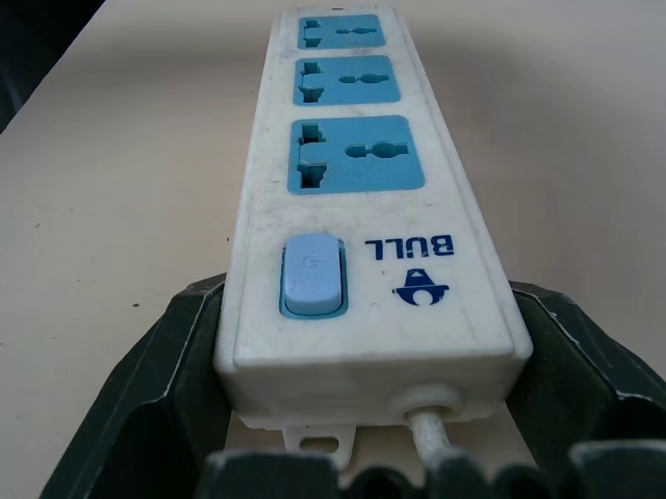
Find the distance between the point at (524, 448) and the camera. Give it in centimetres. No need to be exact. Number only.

9

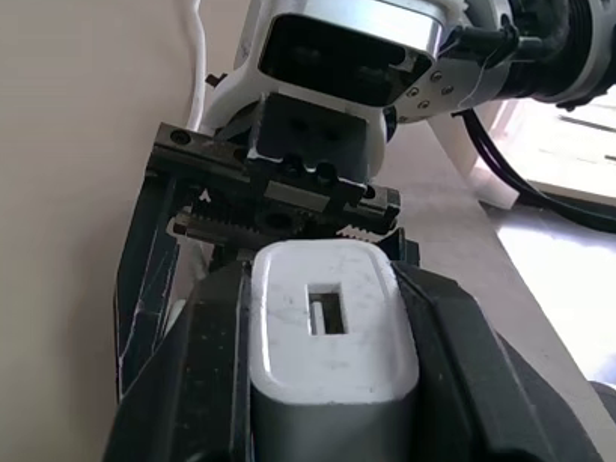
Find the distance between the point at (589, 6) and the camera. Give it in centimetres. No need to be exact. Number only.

27

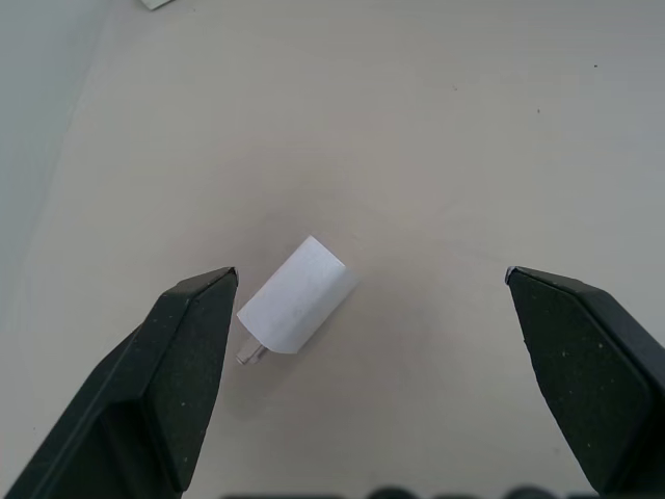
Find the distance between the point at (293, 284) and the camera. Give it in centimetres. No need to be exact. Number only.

15

